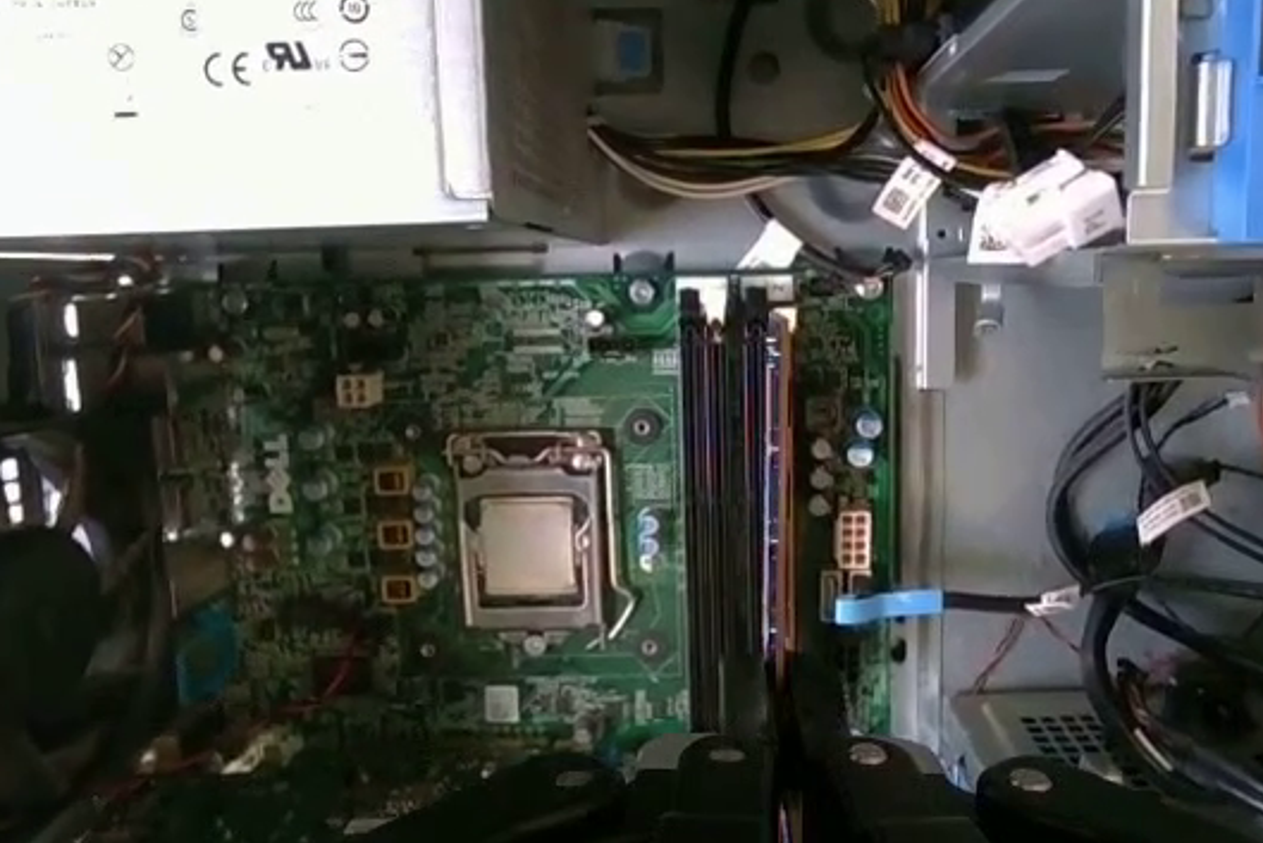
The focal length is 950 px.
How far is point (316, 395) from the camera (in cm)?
30.8
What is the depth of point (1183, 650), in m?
0.312
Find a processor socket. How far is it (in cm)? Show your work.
Pixel: (535, 490)
Edge pixels: (528, 432), (551, 631)
Span in pixels = sqrt((551 - 528)**2 + (631 - 432)**2) = 200 px
Real span ~ 6.7 cm
Depth = focal length * real span / span in pixels = 950 * 6.7 / 200 = 31.8 cm
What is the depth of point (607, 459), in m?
0.307
